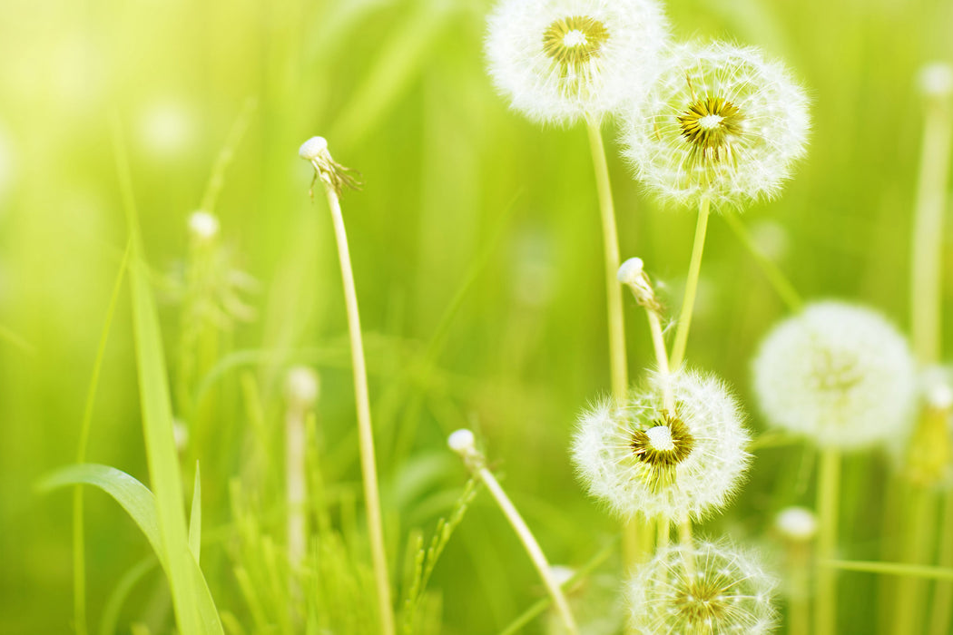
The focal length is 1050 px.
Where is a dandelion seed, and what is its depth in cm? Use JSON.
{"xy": [717, 127], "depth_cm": 24.6}
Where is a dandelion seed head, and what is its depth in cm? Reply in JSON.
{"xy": [665, 448], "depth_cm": 24.0}
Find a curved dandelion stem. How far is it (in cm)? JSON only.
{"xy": [691, 285], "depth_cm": 23.8}
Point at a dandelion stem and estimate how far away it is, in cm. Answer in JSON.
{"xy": [614, 316], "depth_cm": 27.1}
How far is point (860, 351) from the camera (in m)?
0.376
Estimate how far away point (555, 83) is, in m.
0.266
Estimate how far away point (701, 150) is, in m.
0.248
